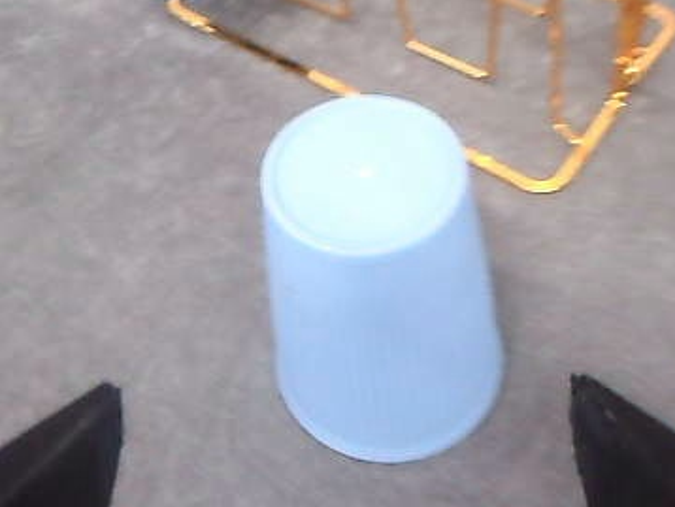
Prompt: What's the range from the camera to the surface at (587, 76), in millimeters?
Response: 381 millimeters

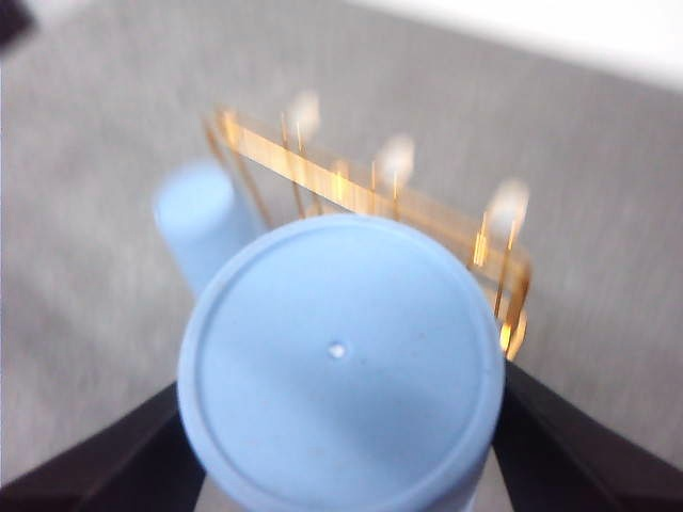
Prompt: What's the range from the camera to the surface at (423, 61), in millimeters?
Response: 593 millimeters

